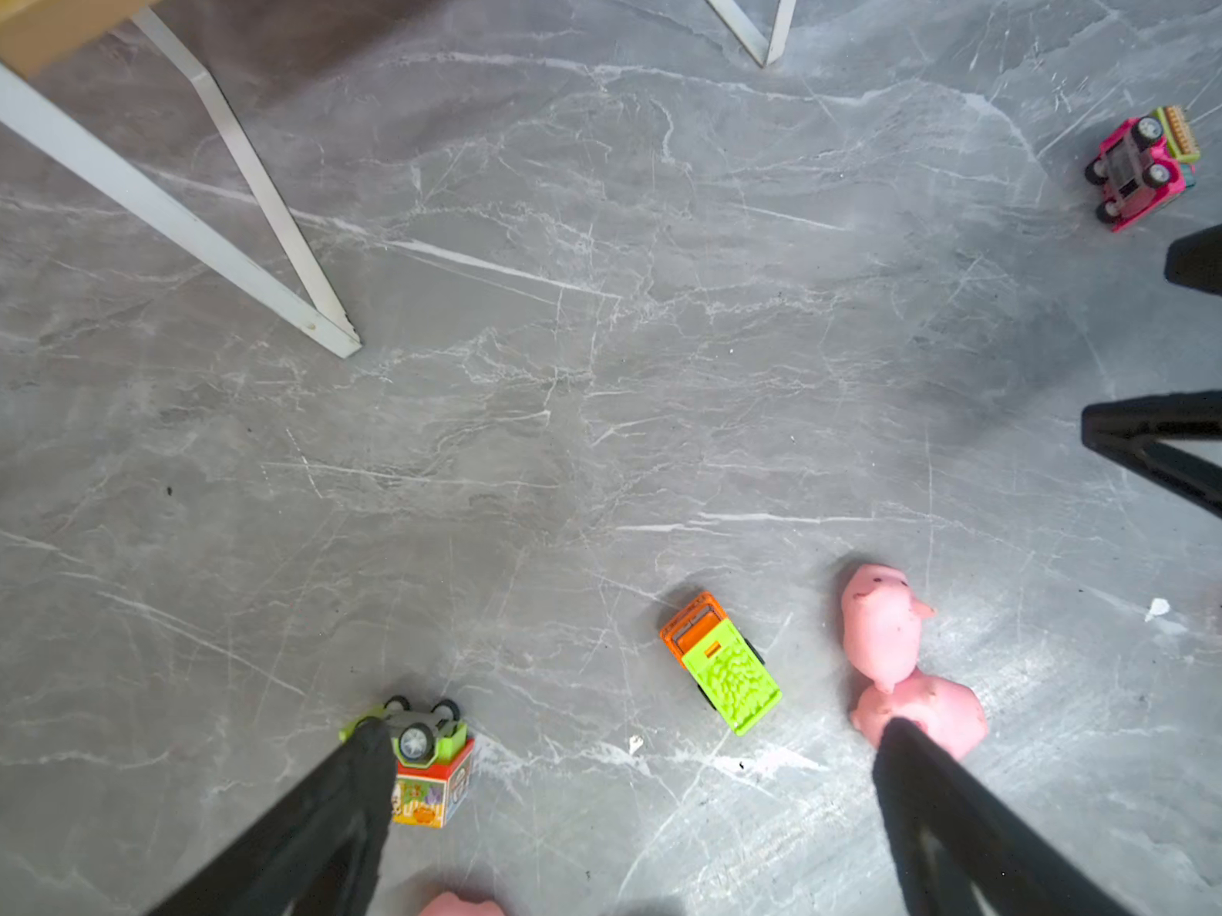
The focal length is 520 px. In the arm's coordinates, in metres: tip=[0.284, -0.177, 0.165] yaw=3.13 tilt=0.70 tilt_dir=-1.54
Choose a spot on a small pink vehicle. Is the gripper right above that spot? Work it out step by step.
Small pink vehicle: pixel (1142, 171)
Going straight down, the gripper lands at: (645, 652)
Error right in the picture ~ 0.247 m
Error up in the picture ~ 0.210 m
Picture right, in the arm's axes = (cos(yaw), sin(yaw)) = (cos(3.13), sin(3.13)) = (-1.000, 0.012)
Picture up, in the arm's axes = (-sin(yaw), cos(yaw)) = (-0.012, -1.000)
Move = error right * picture right + error up * picture up = 0.247 * (-1.000, 0.012) + 0.210 * (-0.012, -1.000) = (-0.250, -0.207) m
Target = tip + move = (0.284, -0.177) + (-0.250, -0.207) = (0.034, -0.384) m
Distance to move = sqrt((-0.250)**2 + (-0.207)**2) = 0.325 m
Lined up (within 0.02 m)? 0.325 >= 0.02, so no
